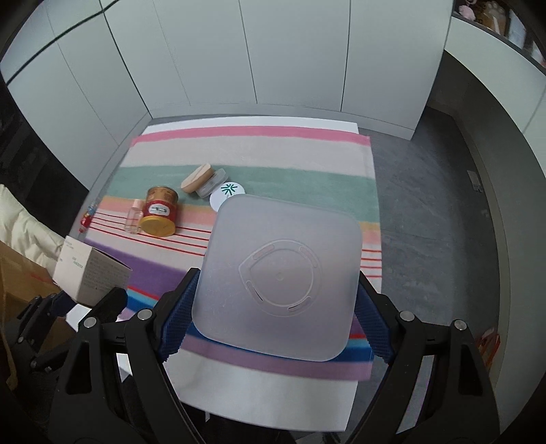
(1) Camera-to-frosted container located at column 283, row 283 range? (Unit: meters)
Solution: 0.101
(2) Taking point column 134, row 303 as the reference, how far behind it is point column 126, row 109 in depth? (Unit: meters)
Solution: 0.798
(3) Point column 223, row 185 closer than point column 386, row 119? (Y/N)
Solution: Y
(4) Do you think point column 300, row 115 or point column 395, row 89 is closer to the camera?
Solution: point column 395, row 89
(5) What's the distance to point column 291, row 230 from the camera position? (Unit: meters)
Solution: 0.108
(6) what's the real distance the frosted container located at column 283, row 283 to point column 300, row 115
(Unit: meters)
Solution: 1.164
